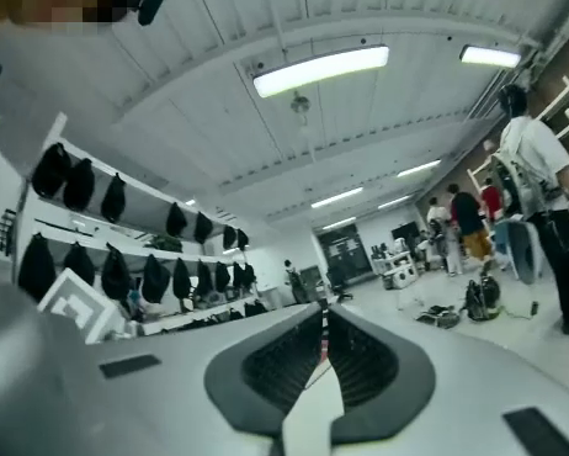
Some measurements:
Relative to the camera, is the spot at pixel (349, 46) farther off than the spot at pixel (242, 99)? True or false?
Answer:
False
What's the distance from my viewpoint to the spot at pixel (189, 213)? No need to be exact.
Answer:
It's 1.6 m away.
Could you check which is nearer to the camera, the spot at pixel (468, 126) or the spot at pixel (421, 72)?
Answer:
The spot at pixel (421, 72) is in front.
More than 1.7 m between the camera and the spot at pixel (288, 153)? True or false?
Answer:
True
